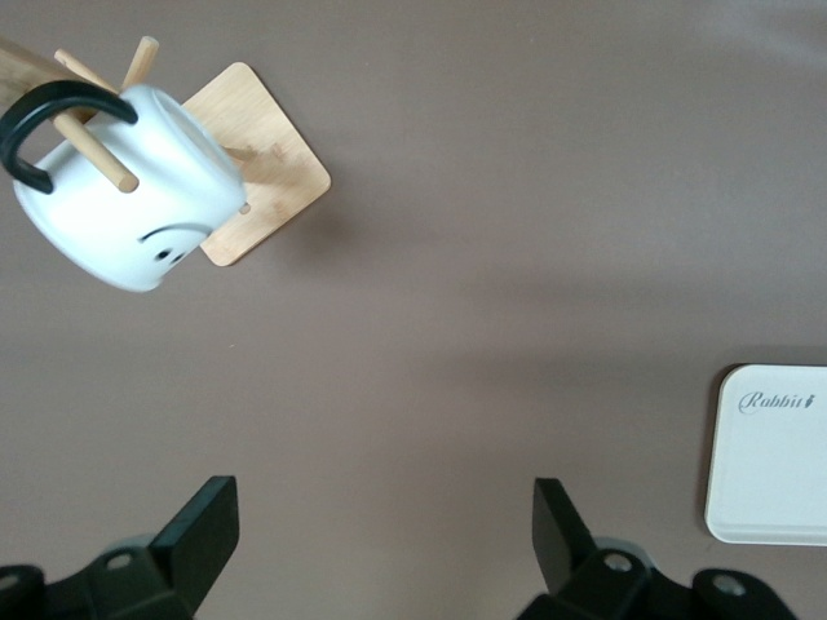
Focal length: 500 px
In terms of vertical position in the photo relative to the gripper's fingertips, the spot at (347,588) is further down.
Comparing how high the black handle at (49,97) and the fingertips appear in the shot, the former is higher.
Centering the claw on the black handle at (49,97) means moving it 15.8 cm to the left and 15.6 cm up.
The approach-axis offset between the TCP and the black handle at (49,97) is 7.6 cm.
